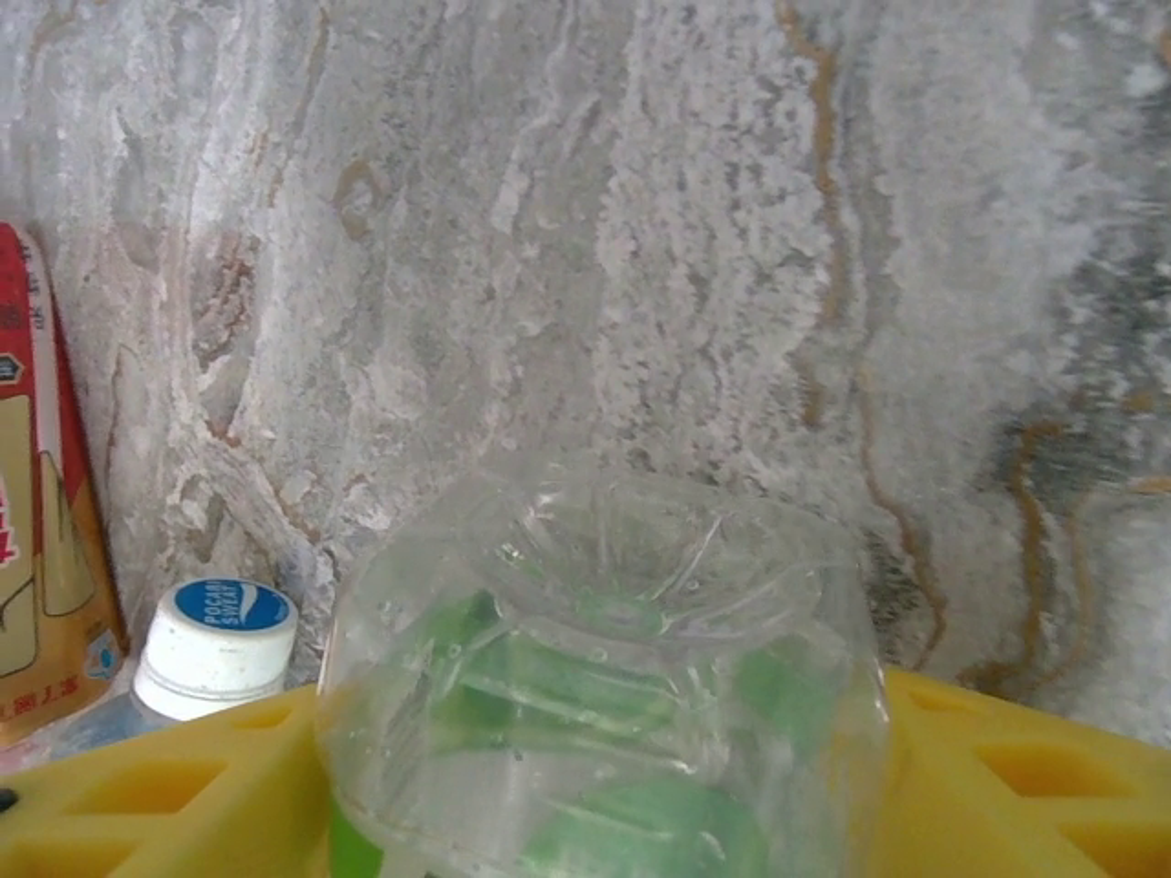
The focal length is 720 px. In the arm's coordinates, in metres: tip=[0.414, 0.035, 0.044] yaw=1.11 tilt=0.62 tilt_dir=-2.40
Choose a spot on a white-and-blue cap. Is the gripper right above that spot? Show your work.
White-and-blue cap: at (216, 644)
Spot straight below the gripper: (596, 710)
Error right in the image ≈ -0.095 m
Error up in the image ≈ -0.019 m (measured in the arm's xy plane; from this camera angle, the point appears above the landing spot)
Image right, in the arm's axes = (cos(yaw), sin(yaw)) = (cos(1.11), sin(1.11)) = (0.445, 0.896)
Image up, in the arm's axes = (-sin(yaw), cos(yaw)) = (-0.896, 0.445)
Move = error right × image right + error up × image up = -0.095 × (0.445, 0.896) + (-0.019) × (-0.896, 0.445) = (-0.025, -0.094) m
Target = tip + move = (0.414, 0.035) + (-0.025, -0.094) = (0.389, -0.059) m
Distance to move = √((-0.025)² + (-0.094)²) = 0.097 m
Lined up (within 0.02 m)? 0.097 ≥ 0.02, so no
